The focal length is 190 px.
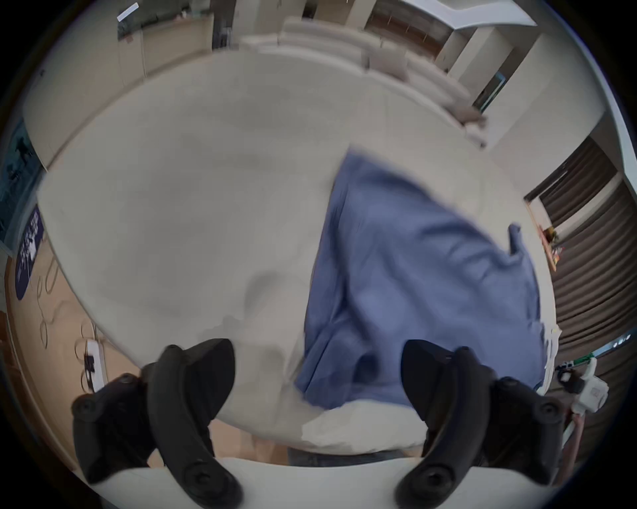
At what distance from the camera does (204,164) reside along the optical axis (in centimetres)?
25.3

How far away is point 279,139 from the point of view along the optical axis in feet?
1.029

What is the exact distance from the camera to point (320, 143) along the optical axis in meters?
0.337

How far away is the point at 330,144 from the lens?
1.131ft

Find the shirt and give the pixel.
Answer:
(414,275)

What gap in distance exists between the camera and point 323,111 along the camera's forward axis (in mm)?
430

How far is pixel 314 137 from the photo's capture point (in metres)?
0.344

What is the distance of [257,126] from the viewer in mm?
323

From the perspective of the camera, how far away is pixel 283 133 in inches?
12.88
